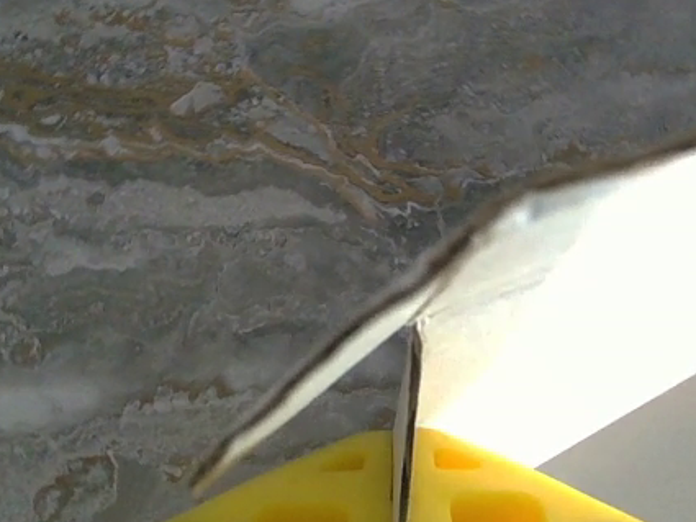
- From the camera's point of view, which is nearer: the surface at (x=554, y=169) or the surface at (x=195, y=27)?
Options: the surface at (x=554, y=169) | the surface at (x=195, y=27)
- the surface at (x=195, y=27)
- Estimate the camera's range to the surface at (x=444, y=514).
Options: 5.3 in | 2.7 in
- 2.7 in
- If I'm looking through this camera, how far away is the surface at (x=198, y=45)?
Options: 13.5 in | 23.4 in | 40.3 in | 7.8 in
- 7.8 in
